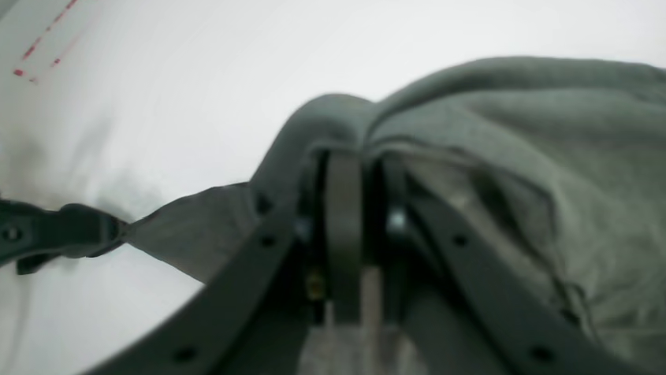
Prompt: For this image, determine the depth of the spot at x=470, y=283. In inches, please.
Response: Roughly 2.8 in

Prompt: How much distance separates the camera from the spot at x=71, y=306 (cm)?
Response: Roughly 41.0 cm

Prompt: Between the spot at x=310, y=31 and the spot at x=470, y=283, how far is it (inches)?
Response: Roughly 16.7 in

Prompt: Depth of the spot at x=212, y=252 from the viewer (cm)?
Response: Roughly 35.4 cm

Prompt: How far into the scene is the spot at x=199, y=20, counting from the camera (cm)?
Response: Roughly 52.8 cm

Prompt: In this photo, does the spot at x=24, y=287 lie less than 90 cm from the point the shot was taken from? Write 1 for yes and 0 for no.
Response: 1

